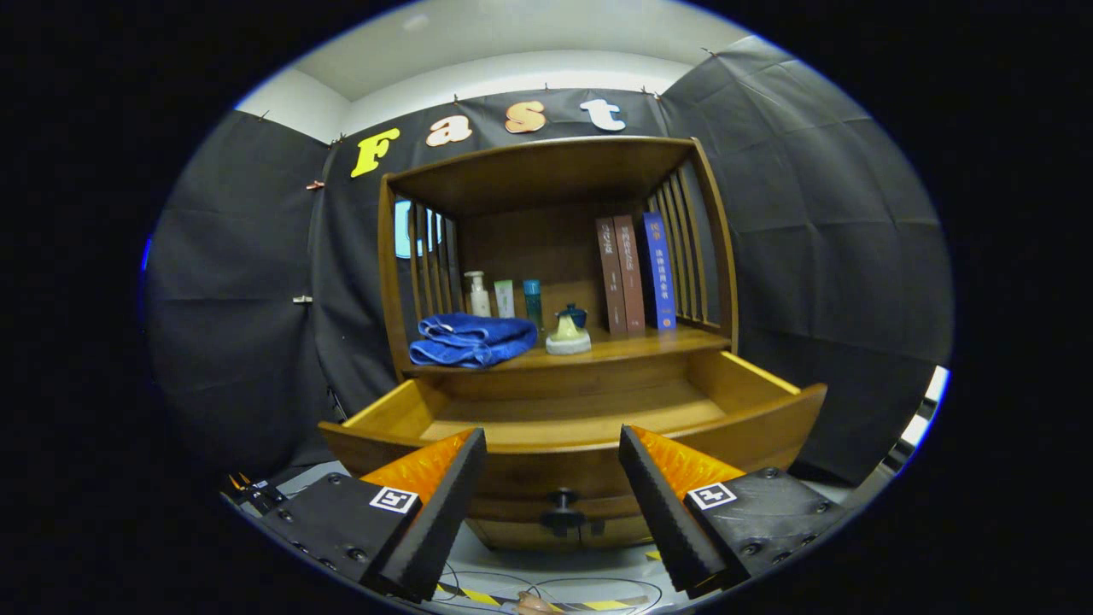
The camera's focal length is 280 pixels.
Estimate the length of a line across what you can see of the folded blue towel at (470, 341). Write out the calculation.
Physical size ~ 19.7 cm
Edge pixels: (423, 338), (534, 345)
Apparent size = sqrt((534 - 423)**2 + (345 - 338)**2) = 111 px
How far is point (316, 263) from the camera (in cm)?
97.7
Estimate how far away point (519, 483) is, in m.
0.19
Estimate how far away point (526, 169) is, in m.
0.43
